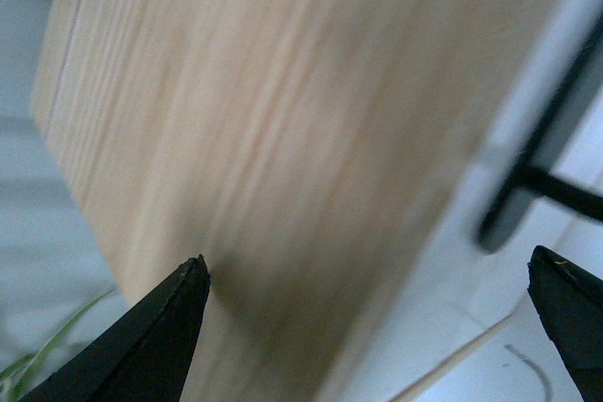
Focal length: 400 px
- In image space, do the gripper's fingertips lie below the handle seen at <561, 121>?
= yes
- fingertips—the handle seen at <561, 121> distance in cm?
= 5.5
